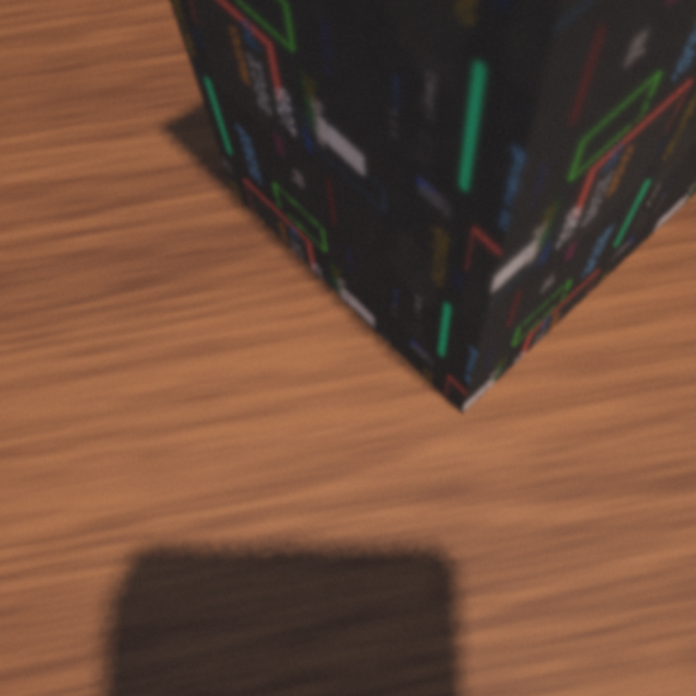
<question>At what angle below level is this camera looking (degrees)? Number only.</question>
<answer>69</answer>
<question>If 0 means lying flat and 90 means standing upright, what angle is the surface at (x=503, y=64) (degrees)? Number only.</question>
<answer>90</answer>
